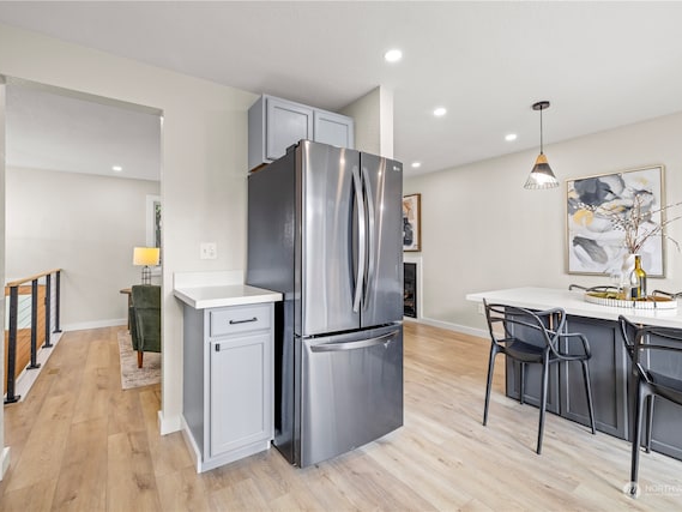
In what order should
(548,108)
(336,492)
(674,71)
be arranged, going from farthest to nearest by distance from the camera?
(548,108)
(674,71)
(336,492)

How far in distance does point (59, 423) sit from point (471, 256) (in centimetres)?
482

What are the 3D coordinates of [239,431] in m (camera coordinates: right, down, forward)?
(-0.58, 0.99, 1.84)

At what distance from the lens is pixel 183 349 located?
2239 millimetres

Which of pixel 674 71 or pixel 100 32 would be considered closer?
pixel 100 32

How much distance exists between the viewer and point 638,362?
1756mm

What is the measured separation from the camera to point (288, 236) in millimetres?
1924

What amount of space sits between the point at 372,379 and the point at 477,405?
3.87ft

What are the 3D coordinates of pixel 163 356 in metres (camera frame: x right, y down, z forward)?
(-1.22, 0.69, 2.21)

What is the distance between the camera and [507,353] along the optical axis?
7.59 feet

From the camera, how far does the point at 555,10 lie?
5.87 feet

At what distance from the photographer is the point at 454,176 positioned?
16.6 ft

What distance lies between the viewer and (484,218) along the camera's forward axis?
469cm

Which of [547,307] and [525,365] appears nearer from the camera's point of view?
[547,307]

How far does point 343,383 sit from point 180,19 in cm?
221

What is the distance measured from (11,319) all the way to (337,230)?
287 centimetres

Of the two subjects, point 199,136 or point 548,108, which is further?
point 548,108

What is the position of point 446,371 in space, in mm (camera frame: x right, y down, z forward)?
(1071, 1178, 3423)

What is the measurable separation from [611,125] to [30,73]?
4.83 meters

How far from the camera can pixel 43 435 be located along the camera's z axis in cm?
211

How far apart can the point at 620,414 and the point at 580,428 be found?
26cm

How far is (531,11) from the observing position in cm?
179

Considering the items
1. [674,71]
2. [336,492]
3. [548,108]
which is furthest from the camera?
[548,108]
